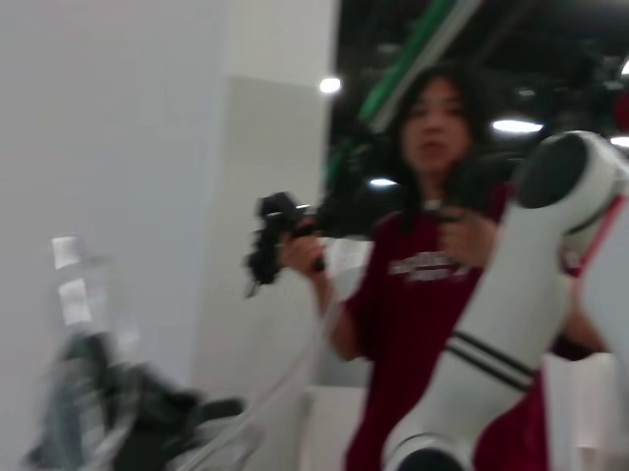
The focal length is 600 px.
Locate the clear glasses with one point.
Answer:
(77, 288)

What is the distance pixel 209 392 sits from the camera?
1858 millimetres

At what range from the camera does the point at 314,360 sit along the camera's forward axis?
6.826 feet

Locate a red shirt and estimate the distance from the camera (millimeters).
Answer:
[423, 295], 1177 millimeters

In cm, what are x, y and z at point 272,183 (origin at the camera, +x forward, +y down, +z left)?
(207.9, -19.0, 12.3)

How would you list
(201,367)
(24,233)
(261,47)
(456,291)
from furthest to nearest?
(261,47) → (201,367) → (456,291) → (24,233)

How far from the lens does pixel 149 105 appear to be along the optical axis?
2.894ft

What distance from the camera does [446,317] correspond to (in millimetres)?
1138

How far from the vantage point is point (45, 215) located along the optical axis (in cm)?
80.3

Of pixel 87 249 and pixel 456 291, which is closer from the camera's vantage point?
pixel 87 249

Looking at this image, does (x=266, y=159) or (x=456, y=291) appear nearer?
(x=456, y=291)

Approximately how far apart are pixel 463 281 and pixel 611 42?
5652 mm

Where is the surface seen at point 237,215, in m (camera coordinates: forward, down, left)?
(2.019, -0.078, 0.239)

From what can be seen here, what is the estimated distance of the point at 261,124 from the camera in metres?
2.125

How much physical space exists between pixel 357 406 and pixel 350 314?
29.42 inches

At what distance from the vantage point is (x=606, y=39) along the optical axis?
226.38 inches

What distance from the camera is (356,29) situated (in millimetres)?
6085

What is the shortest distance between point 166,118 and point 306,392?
4.218 feet

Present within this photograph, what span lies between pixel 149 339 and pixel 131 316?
39 millimetres

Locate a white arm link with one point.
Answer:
[521,295]
